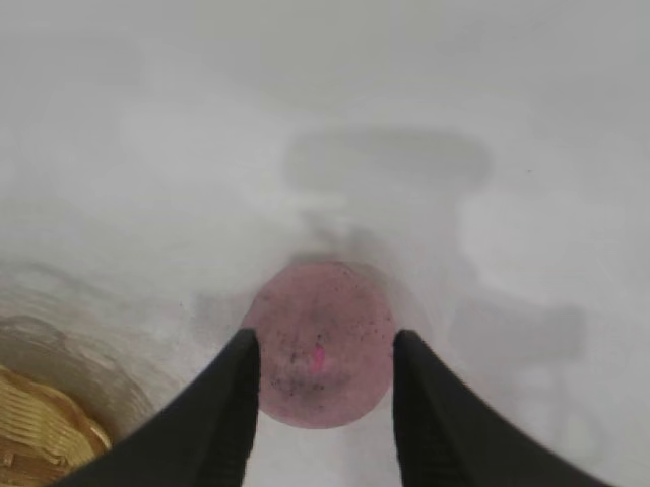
Input: Distance, the surface at 534,308 to the peach located at 324,305? I need it in millimeters. Tell me briefly.
Output: Just about 92mm.
Input: From the surface at 294,111, how far is the surface at 274,453? I need it in millimeters. Answer in a sentence.
Output: It's about 152mm.
Input: camera to the peach located at 324,305 distance pls
I need it in millimeters. Answer in a sentence.
Output: It's about 186mm away.
Input: What distance separates the surface at 221,473 from the camera? I need it in millimeters. Tell me briefly.
Output: Roughly 83mm.
